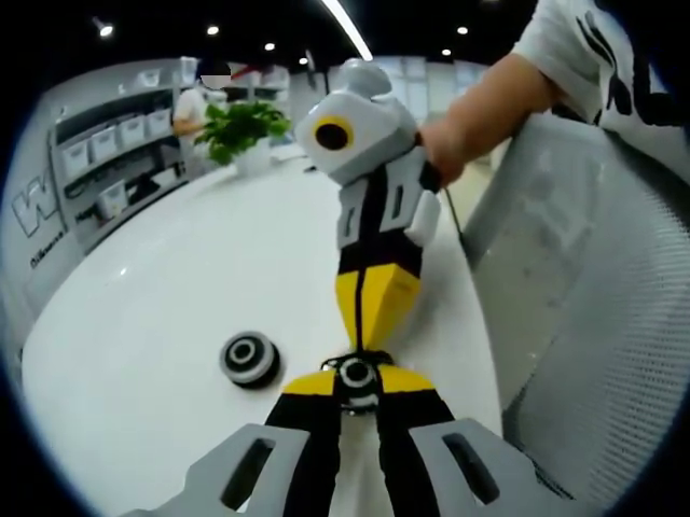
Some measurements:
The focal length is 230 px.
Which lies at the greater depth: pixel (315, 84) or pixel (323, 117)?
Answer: pixel (315, 84)
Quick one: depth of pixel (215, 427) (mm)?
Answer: 103
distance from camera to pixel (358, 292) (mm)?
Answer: 134
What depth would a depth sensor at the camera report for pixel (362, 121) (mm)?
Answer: 126
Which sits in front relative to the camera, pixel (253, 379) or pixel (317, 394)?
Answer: pixel (317, 394)
